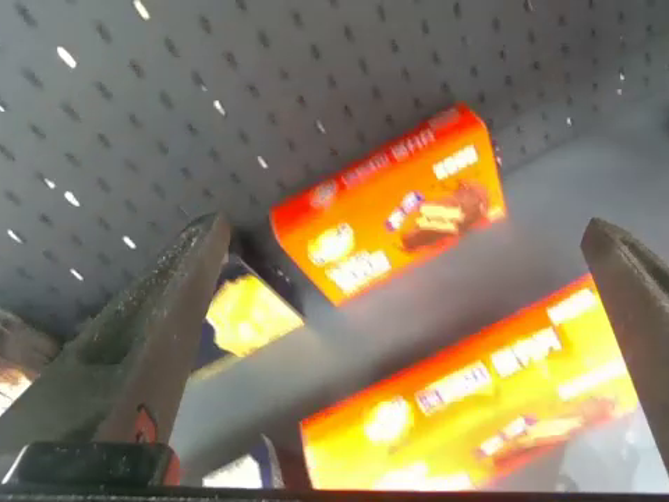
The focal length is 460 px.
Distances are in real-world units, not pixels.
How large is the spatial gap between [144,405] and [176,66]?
0.856ft

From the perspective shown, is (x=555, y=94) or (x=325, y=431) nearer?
(x=325, y=431)

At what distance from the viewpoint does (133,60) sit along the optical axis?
0.28 meters

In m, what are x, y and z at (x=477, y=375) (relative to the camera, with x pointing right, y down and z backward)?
(0.070, 0.061, -0.216)

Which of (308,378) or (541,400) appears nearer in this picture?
(541,400)

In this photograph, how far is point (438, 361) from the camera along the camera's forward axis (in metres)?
0.23

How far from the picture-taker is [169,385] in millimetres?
93

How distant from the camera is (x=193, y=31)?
0.28 m

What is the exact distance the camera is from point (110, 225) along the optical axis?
0.35 meters

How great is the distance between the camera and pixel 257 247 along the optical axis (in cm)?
40.5

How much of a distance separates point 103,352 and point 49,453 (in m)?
0.02

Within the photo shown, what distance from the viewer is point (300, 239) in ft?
1.16

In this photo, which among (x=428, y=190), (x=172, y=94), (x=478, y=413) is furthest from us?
(x=428, y=190)

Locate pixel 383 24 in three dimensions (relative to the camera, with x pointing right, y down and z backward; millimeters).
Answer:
(34, -152, -305)

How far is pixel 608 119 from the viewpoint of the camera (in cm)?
40.3

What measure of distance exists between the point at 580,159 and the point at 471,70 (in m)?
0.14

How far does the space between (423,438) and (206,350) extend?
9.98 inches

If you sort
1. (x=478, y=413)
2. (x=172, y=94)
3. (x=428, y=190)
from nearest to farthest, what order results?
(x=478, y=413), (x=172, y=94), (x=428, y=190)

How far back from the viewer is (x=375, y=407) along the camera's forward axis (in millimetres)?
229

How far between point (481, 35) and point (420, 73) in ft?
0.17

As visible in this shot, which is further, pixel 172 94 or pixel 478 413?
pixel 172 94

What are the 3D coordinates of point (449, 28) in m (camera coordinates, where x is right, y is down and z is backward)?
(0.081, -0.157, -0.317)

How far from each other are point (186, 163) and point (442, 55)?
0.20 metres
